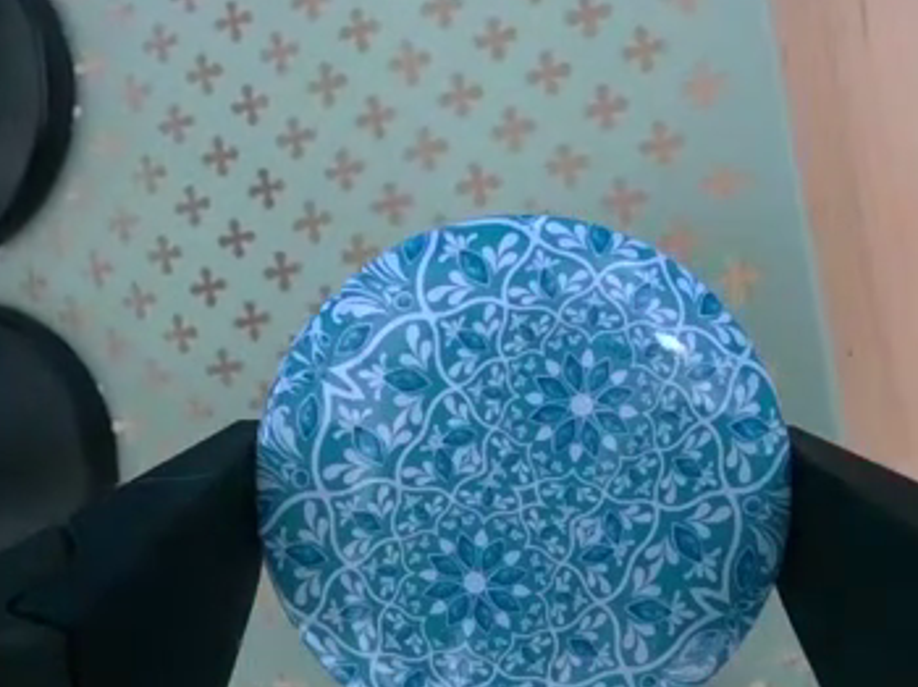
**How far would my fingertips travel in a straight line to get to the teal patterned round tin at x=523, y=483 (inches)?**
roughly 0.6 inches

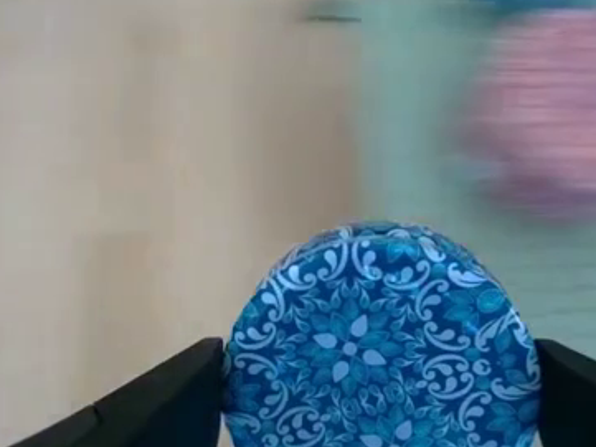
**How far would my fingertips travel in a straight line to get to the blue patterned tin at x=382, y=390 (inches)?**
roughly 0.5 inches

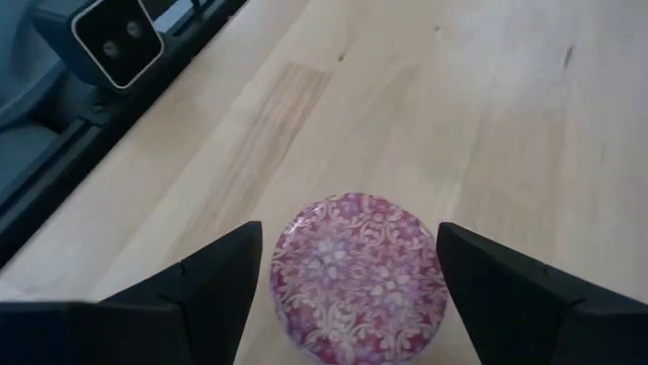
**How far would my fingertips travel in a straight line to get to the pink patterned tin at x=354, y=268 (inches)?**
roughly 0.4 inches

